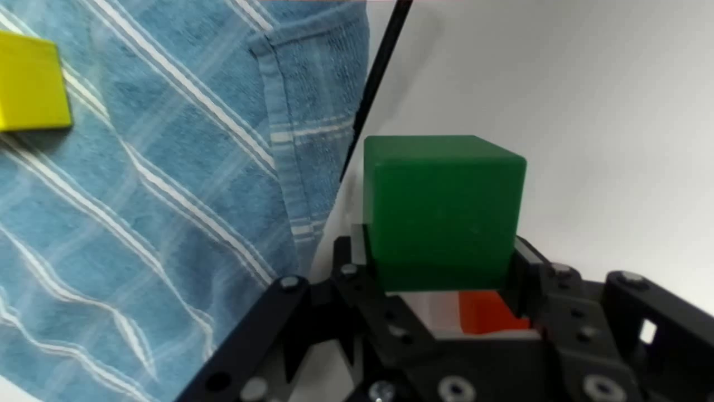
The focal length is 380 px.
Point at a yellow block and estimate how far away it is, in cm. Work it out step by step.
Position in the image: (33, 96)
Edge pixels: (35, 38), (35, 128)
Size in pixels = 128 - 38 = 90 px
True size ≈ 5.1 cm
Depth = focal length * true size / size in pixels = 380 * 5.1 / 90 = 21.5 cm
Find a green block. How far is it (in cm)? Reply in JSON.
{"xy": [442, 179], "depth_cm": 12.5}
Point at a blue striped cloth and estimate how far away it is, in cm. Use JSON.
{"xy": [167, 201], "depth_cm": 23.9}
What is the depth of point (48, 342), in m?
0.275
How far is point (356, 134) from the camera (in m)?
0.235
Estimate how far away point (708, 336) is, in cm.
9.2
